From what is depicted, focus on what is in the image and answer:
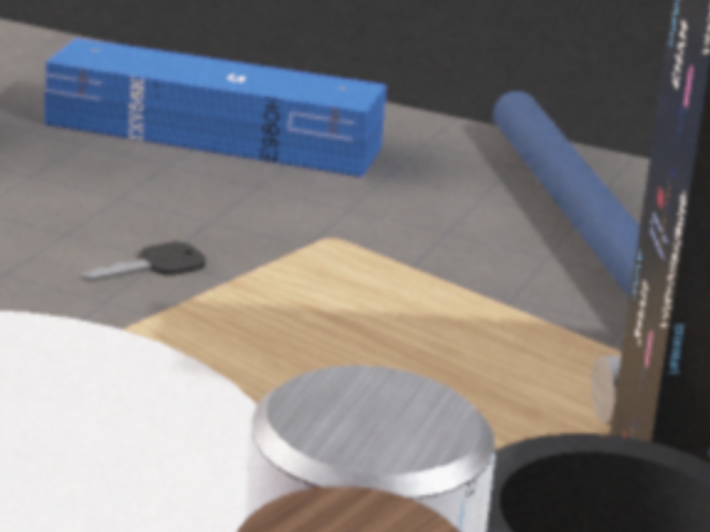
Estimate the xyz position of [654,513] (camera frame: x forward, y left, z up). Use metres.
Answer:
(0.649, -0.101, -0.083)

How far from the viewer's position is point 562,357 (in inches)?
31.83

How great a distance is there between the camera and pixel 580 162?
3.098ft

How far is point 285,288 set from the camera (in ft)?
2.779

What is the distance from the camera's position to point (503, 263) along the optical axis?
2.940 ft

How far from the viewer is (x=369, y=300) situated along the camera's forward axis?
0.843 meters

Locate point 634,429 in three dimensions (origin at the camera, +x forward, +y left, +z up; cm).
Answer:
(70.2, -10.2, -6.0)

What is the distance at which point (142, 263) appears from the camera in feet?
2.818

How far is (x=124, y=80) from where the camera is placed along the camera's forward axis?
38.89 inches

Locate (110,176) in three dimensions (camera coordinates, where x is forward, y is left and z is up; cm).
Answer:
(95.4, 12.5, 4.5)

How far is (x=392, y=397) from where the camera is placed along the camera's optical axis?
521mm

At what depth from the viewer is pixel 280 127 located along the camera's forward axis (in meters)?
0.977
